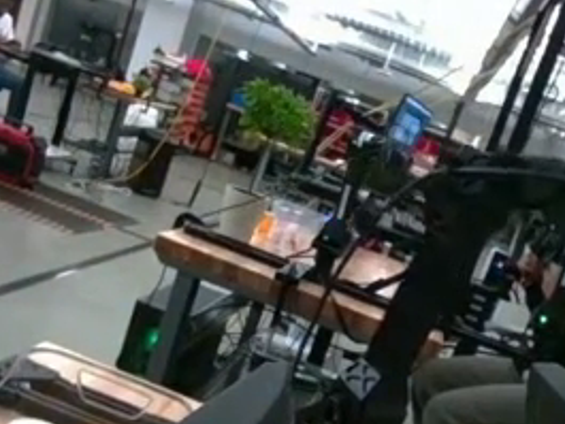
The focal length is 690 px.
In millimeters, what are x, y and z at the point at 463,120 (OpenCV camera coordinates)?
(1336, -669, 5038)

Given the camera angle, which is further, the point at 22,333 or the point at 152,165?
the point at 152,165

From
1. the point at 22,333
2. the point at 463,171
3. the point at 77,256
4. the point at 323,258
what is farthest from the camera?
the point at 77,256

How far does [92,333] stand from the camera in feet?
10.861

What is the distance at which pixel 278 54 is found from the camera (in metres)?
5.461

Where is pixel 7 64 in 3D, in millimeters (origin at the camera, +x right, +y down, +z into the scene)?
(-2104, -1119, 5714)

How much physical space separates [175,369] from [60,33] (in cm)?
428.8

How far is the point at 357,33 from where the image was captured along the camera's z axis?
5.224 meters

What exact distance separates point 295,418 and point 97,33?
5.361 m

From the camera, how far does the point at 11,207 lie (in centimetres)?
495.8

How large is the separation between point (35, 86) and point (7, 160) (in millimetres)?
847

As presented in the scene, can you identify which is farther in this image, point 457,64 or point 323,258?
point 457,64

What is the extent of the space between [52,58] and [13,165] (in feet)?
2.868

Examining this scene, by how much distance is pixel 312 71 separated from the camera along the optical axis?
212.66 inches

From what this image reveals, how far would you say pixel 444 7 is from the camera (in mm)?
5008

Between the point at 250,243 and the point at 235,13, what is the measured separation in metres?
3.857

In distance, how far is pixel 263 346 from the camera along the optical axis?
276.7 cm

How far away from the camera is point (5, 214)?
4734mm

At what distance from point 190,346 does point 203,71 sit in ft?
11.558

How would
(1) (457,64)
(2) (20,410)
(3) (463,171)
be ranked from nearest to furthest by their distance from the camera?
(3) (463,171)
(2) (20,410)
(1) (457,64)

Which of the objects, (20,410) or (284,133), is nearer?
(20,410)

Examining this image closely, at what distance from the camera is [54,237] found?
15.092 ft

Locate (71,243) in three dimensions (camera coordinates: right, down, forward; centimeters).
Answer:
(-132.8, 21.6, 455.9)
